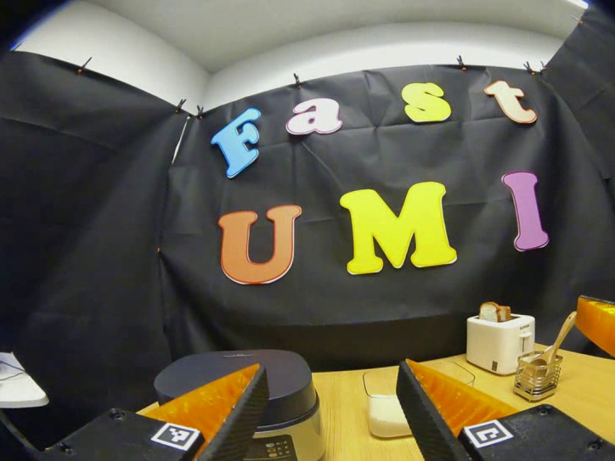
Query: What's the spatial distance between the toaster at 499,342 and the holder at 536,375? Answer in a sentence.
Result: As the crow flies, the toaster at 499,342 to the holder at 536,375 is 7.2 in.
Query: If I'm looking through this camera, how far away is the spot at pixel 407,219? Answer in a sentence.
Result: Looking through the camera, the spot at pixel 407,219 is about 29.0 in away.
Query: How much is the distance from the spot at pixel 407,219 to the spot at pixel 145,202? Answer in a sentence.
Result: The actual distance between the spot at pixel 407,219 and the spot at pixel 145,202 is close to 39.0 in.
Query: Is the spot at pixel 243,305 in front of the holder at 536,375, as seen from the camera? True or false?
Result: false
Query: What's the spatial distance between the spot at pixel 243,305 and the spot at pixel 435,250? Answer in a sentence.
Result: Going straight from the spot at pixel 243,305 to the spot at pixel 435,250 covers 23.9 in.
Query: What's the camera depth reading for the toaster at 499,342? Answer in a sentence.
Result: From the lens, the toaster at 499,342 is about 17.5 in away.
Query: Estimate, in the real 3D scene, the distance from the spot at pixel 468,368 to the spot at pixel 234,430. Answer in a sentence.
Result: The spot at pixel 234,430 lies at a distance from the spot at pixel 468,368 of about 28.1 in.
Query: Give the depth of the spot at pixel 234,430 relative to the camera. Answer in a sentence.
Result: The spot at pixel 234,430 lies at roughly 3.0 in from the camera.
